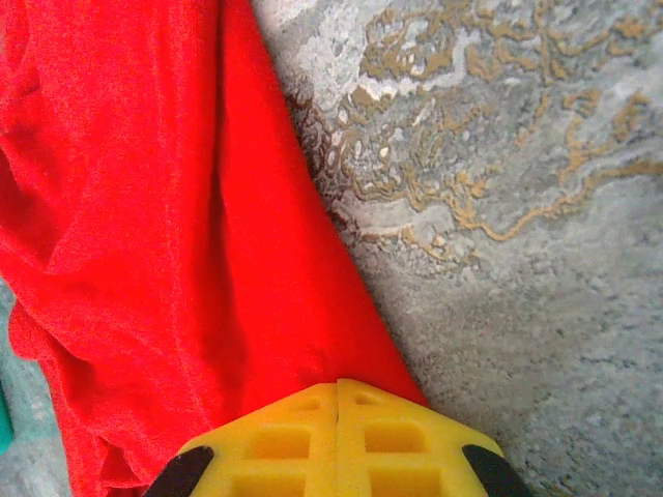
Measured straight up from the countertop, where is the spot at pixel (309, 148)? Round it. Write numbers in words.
Zero centimetres
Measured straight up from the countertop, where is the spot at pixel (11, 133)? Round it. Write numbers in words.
Two centimetres
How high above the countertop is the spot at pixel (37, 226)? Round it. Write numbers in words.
Two centimetres
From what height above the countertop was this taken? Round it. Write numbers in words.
Seven centimetres
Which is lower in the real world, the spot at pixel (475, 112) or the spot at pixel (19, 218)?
The spot at pixel (475, 112)
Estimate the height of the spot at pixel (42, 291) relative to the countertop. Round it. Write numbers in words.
Two centimetres
